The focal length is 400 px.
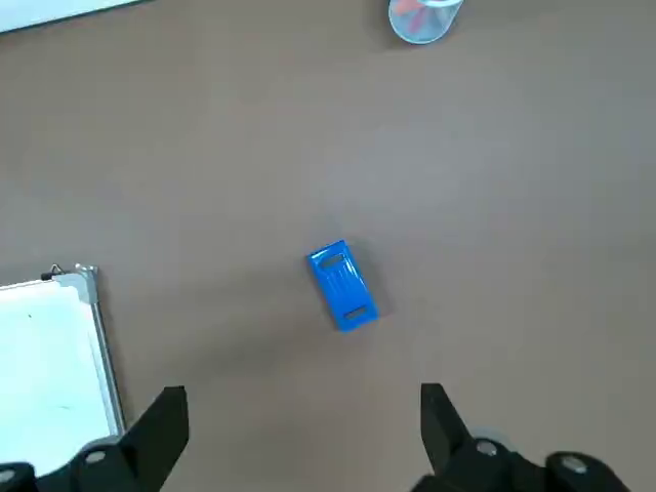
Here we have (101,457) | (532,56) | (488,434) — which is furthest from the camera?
(488,434)

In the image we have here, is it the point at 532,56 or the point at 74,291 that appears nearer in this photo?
the point at 532,56

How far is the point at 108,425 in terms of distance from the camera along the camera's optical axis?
541 mm

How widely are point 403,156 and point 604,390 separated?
40.3cm

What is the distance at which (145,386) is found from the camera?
550mm

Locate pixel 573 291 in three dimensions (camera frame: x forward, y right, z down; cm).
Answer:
(50.9, 31.5, 5.7)

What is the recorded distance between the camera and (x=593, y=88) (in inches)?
19.34

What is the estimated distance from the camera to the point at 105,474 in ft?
0.297

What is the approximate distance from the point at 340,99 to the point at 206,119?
7.01 inches

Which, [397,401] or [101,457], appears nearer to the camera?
[101,457]

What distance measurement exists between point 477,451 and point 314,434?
49.4 cm

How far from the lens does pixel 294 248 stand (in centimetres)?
52.5

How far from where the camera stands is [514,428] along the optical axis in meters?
0.525

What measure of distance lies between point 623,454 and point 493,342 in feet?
0.740

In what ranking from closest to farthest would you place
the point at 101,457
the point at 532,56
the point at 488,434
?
the point at 101,457 → the point at 532,56 → the point at 488,434

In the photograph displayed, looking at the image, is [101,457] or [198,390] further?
[198,390]

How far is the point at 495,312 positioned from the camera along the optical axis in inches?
20.33

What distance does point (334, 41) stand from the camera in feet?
1.657

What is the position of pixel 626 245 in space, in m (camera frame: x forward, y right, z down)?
(0.502, 0.379, -0.003)

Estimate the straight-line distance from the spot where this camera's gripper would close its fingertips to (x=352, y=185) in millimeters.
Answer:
387

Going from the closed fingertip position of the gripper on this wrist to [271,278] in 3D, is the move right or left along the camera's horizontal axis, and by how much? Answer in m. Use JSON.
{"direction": "left", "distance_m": 0.069}

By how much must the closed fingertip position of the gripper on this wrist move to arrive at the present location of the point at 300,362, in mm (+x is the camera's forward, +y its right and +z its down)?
(380, -30, 100)

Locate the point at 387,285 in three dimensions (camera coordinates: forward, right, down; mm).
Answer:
(522, 77, 49)

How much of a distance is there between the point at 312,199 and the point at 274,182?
0.054m

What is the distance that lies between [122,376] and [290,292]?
10.53 inches

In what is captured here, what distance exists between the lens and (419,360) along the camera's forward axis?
526mm

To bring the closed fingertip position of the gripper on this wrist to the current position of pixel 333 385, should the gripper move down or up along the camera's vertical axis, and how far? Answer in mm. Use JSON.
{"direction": "down", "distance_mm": 132}
